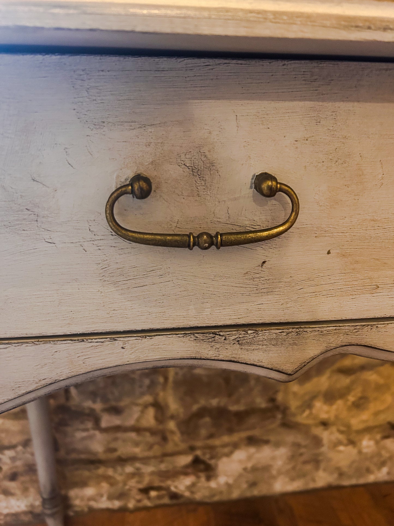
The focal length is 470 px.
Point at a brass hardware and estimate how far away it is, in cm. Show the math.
Location: (203, 238)
Edges: (107, 219), (298, 214)
Size in the image = sqrt((298 - 107)^2 + (219 - 214)^2) = 191 px
True size: about 9.7 cm
Distance from the camera = focal length * true size / size in the image = 470 * 9.7 / 191 = 23.9 cm
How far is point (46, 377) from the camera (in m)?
0.262
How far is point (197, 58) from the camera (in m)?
0.231
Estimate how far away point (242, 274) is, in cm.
26.2
